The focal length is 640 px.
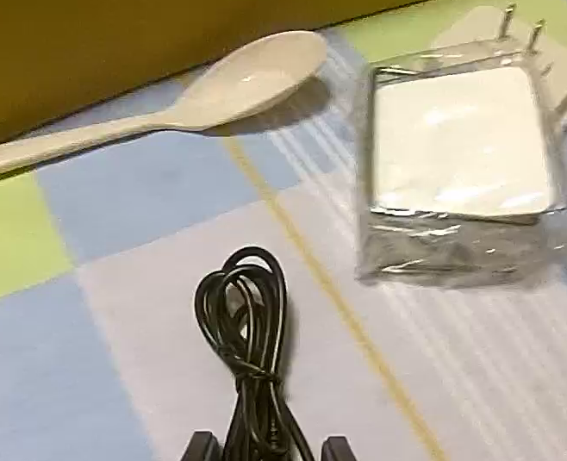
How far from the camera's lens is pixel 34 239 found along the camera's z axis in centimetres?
20.5

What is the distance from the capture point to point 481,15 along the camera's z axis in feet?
0.82

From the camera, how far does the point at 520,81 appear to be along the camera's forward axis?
198 millimetres

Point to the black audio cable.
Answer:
[257, 367]

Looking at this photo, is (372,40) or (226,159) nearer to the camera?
(226,159)

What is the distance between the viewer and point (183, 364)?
183 mm

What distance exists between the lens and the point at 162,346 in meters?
0.19

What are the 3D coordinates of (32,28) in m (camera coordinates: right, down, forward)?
(-0.083, -0.069, 0.197)

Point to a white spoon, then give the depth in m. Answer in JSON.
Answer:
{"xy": [246, 85], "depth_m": 0.235}

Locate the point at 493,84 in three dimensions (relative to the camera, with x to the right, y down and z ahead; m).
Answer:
(0.068, -0.049, 0.200)

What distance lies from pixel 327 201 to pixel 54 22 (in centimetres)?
11.3

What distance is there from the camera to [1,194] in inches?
8.47

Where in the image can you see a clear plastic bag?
[461,160]

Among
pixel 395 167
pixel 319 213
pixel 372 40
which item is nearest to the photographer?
pixel 395 167

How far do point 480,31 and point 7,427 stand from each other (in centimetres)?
22.3

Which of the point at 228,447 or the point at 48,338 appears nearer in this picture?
the point at 228,447

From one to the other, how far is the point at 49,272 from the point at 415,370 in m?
0.12

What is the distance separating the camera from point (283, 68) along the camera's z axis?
0.767 ft

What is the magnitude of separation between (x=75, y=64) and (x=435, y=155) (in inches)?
5.12

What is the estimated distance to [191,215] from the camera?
21.5cm
